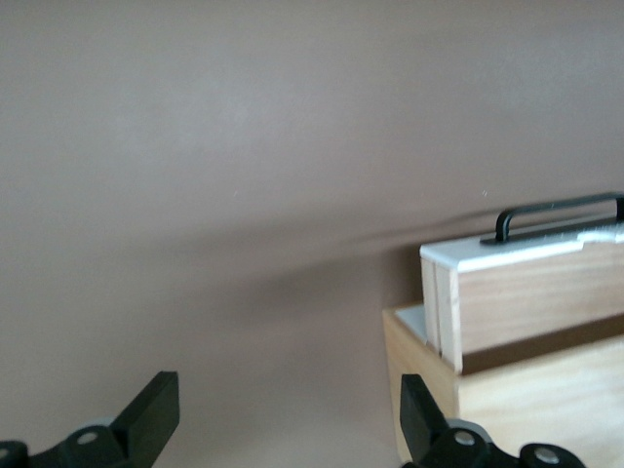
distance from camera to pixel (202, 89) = 45.1 centimetres
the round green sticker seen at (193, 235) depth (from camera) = Not in this picture
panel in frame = True
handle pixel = (556, 205)
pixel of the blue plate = Can't see any blue plate
